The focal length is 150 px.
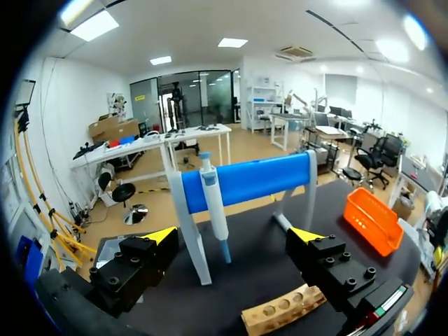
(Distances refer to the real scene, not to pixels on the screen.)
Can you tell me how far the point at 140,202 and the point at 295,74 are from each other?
578.4 cm

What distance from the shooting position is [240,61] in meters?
3.850

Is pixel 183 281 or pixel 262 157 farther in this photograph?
pixel 262 157

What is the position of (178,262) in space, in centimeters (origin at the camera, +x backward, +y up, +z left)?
(-34.4, -24.4, 14.9)

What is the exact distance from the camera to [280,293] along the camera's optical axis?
26.0 cm

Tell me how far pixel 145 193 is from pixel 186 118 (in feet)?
5.796

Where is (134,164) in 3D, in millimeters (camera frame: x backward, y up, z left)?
(-2794, 234, 2143)

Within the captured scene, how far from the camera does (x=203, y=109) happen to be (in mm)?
5246

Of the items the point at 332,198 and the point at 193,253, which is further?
the point at 332,198

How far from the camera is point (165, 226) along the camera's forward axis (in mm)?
1414

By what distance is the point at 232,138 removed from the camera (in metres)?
3.916

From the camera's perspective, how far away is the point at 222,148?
332.7 cm

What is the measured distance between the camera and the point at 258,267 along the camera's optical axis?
1.100ft

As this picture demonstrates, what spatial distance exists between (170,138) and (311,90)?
18.158 ft

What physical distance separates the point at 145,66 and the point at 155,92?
1178mm

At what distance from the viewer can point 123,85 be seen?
3.308 metres

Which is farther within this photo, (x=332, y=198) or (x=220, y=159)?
(x=220, y=159)
